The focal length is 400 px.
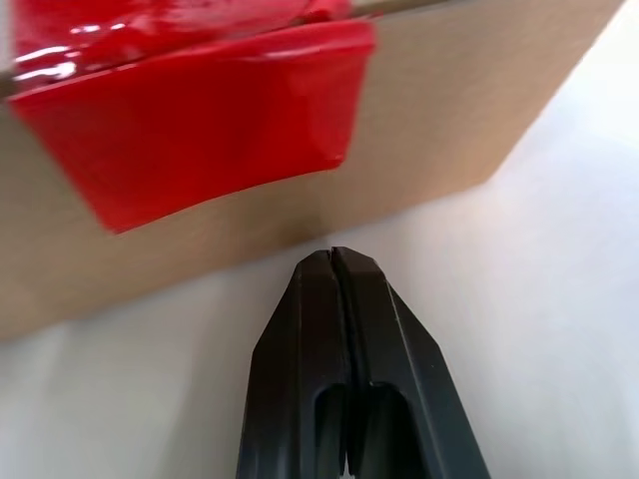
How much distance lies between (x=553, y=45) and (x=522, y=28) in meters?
0.012

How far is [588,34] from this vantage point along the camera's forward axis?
0.249ft

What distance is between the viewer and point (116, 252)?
0.077 metres

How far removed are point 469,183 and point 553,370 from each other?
5.1 centimetres

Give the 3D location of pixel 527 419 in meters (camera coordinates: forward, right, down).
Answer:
(0.083, 0.045, 0.039)

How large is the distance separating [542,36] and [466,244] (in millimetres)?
51

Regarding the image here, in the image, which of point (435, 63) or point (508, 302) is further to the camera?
point (508, 302)

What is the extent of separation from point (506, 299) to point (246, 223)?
2.59 inches

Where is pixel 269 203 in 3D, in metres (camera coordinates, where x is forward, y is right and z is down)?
(0.081, -0.009, -0.007)

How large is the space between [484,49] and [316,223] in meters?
0.049

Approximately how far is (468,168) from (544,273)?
0.033 m

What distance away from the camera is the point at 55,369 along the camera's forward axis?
87mm

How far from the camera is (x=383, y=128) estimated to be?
0.076 m

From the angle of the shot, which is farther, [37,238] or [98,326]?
[98,326]

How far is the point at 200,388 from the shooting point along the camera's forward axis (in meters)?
0.083

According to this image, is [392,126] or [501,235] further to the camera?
[501,235]

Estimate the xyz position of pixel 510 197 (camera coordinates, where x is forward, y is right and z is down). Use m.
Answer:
(0.111, 0.056, -0.012)

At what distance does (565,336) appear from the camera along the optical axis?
0.092 m

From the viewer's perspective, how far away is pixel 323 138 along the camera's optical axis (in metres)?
0.067

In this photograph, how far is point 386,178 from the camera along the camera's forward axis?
0.296 ft

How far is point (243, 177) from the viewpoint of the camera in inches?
2.67
